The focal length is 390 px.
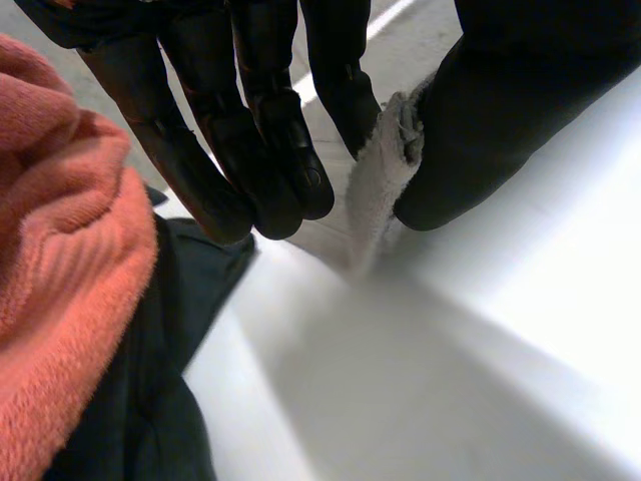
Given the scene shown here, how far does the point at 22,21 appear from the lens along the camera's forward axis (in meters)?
0.47
